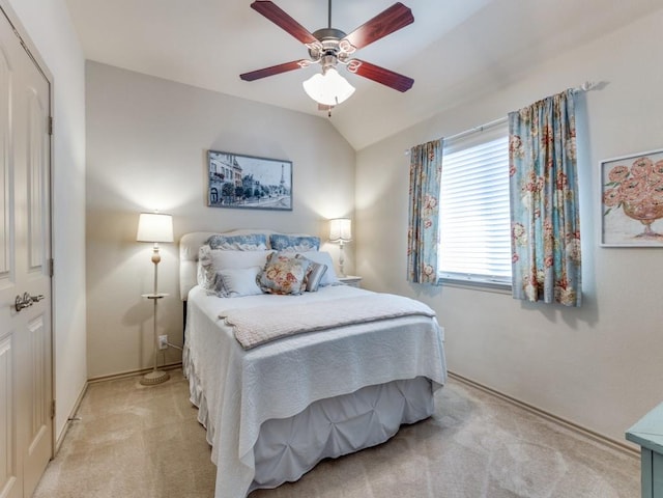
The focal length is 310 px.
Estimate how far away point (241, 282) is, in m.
2.699
